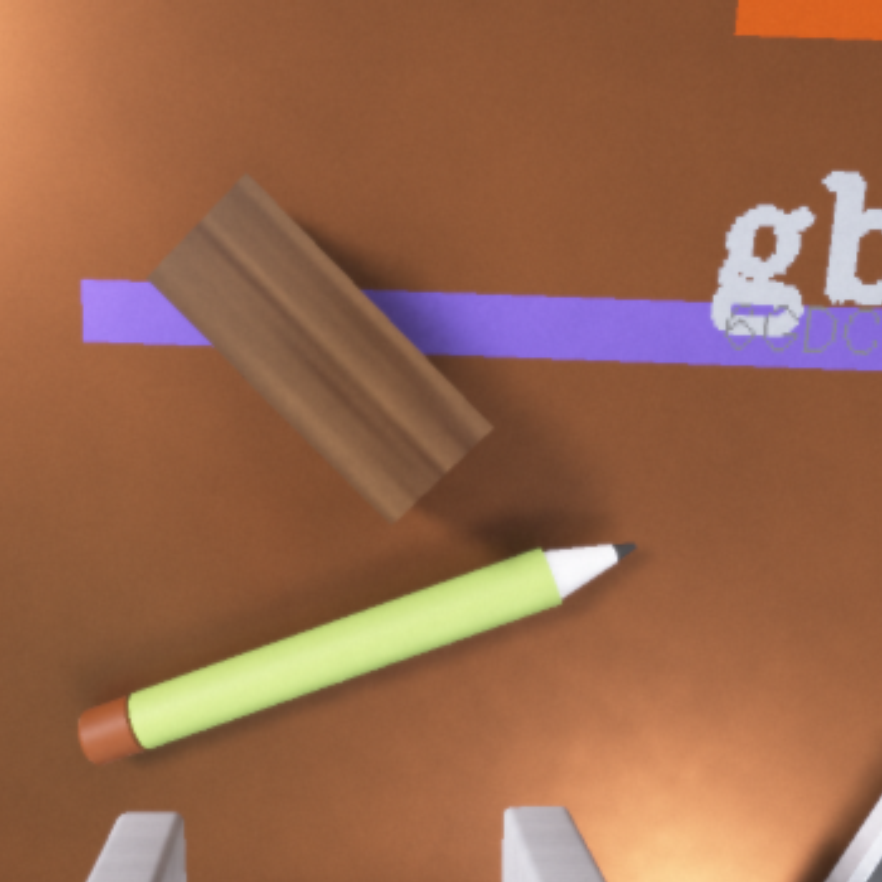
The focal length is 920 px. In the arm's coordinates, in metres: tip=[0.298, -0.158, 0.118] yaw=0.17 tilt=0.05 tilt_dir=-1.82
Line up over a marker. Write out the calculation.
Marker: at (338, 651)
Spot straight below the gripper: (347, 694)
Offset right in the image ≈ -0.001 m
Offset up in the image ≈ 0.013 m
Image right, in the arm's axes = (cos(yaw), sin(yaw)) = (cos(0.17), sin(0.17)) = (0.986, 0.169)
Image up, in the arm's axes = (-sin(yaw), cos(yaw)) = (-0.169, 0.986)
Move = offset right × image right + offset up × image up = -0.001 × (0.986, 0.169) + 0.013 × (-0.169, 0.986) = (-0.003, 0.013) m
New position = tip + move = (0.298, -0.158) + (-0.003, 0.013) = (0.295, -0.145) m
Distance to move = √((-0.003)² + 0.013²) = 0.013 m
Lined up before moving (within 0.02 m)? 0.013 < 0.02, so yes
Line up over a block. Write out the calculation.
Block: at (318, 351)
Spot straight below the gripper: (347, 694)
Offset right in the image ≈ -0.003 m
Offset up in the image ≈ 0.071 m
Image right, in the arm's axes = (cos(yaw), sin(yaw)) = (cos(0.17), sin(0.17)) = (0.986, 0.169)
Image up, in the arm's axes = (-sin(yaw), cos(yaw)) = (-0.169, 0.986)
Move = offset right × image right + offset up × image up = -0.003 × (0.986, 0.169) + 0.071 × (-0.169, 0.986) = (-0.015, 0.069) m
New position = tip + move = (0.298, -0.158) + (-0.015, 0.069) = (0.283, -0.089) m
Distance to move = √((-0.015)² + 0.069²) = 0.071 m
Lined up before moving (within 0.02 m)? 0.071 ≥ 0.02, so no
